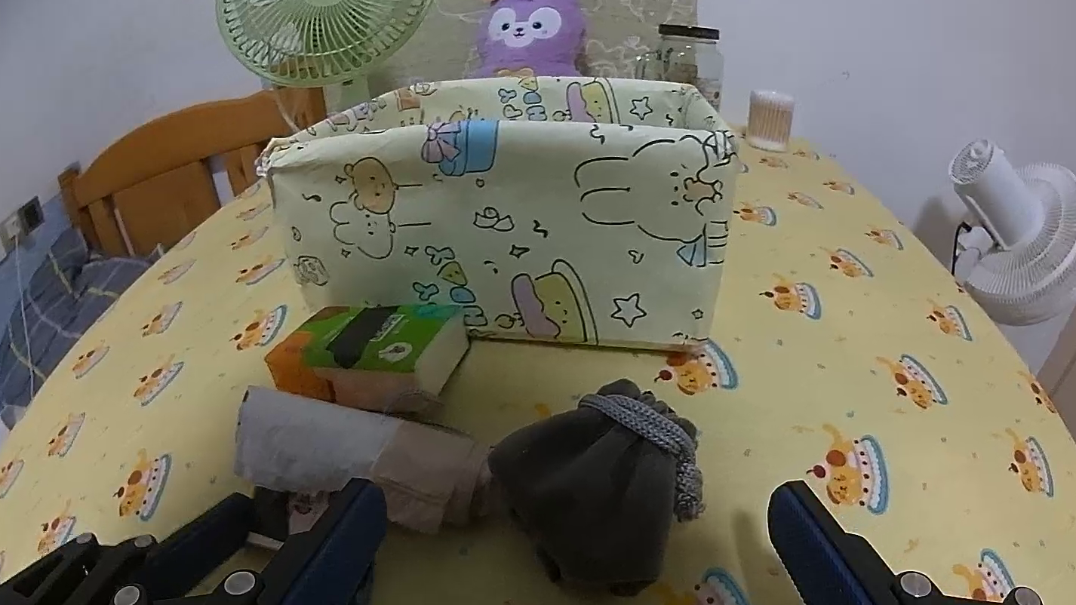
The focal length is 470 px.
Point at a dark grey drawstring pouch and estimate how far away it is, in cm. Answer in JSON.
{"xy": [599, 480], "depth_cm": 11.6}
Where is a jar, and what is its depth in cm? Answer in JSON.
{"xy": [687, 54], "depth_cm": 43.3}
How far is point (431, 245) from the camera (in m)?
0.175
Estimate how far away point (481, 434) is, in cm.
16.8
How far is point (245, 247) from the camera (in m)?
0.305
